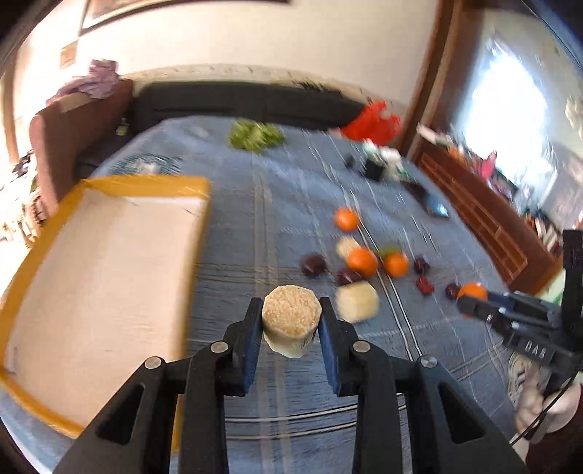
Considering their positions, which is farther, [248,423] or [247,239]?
[247,239]

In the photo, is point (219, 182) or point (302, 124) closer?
point (219, 182)

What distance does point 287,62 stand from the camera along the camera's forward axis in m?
1.245

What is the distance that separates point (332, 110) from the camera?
1352mm

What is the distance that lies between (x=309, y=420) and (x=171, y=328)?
0.140 m

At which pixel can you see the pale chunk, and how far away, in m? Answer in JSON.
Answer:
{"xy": [292, 321], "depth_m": 0.101}

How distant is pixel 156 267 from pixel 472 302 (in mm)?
319

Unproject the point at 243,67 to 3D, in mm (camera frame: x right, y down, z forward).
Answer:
(-339, -1299, 1232)

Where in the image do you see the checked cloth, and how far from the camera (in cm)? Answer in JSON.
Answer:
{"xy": [277, 226], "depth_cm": 30.3}

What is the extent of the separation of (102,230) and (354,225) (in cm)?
35.9

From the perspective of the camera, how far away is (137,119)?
111.1 cm

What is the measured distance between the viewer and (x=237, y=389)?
6.4 centimetres

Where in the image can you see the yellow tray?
(91, 277)

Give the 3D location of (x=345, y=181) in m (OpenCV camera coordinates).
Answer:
(0.113, -0.132, 0.441)

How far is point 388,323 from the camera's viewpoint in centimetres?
22.1

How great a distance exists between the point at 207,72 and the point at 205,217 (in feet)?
5.392

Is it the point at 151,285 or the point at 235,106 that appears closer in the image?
the point at 151,285

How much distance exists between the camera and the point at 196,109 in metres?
1.207

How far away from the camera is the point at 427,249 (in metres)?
0.332

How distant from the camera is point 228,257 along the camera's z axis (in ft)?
0.808
